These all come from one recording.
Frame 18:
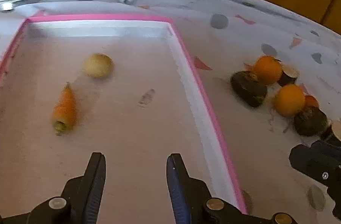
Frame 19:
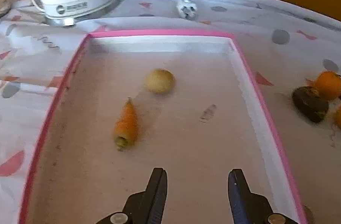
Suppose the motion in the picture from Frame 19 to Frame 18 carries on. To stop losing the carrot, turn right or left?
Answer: Left.
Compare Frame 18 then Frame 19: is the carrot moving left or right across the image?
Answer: Right.
